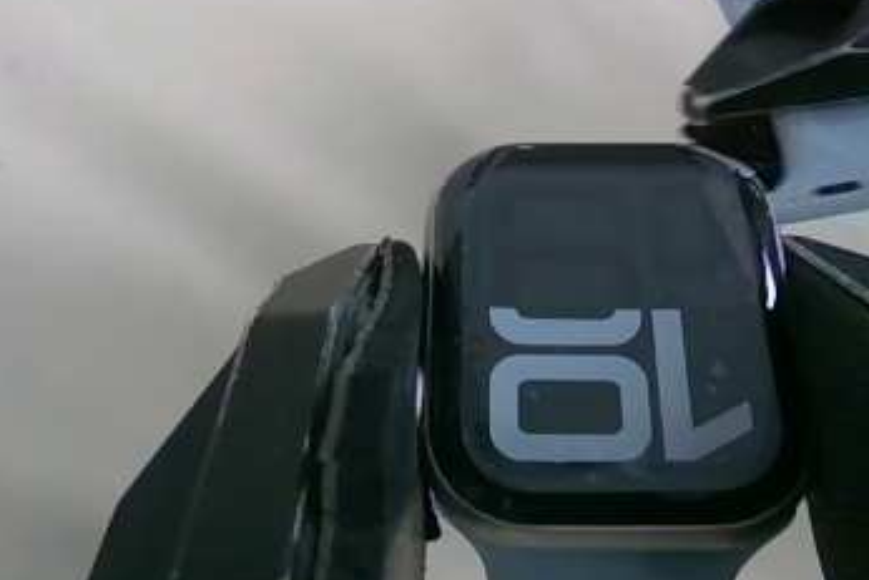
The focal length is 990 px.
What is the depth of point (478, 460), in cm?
8.2
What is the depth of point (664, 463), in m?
0.083
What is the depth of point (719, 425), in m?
0.084
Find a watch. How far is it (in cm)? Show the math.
Pixel: (611, 425)
Endpoints: (430, 477), (802, 477)
Span in the image = 802 - 430 = 372 px
Real span ≈ 3.1 cm
Depth = focal length * real span / span in the image = 990 * 3.1 / 372 = 8.2 cm
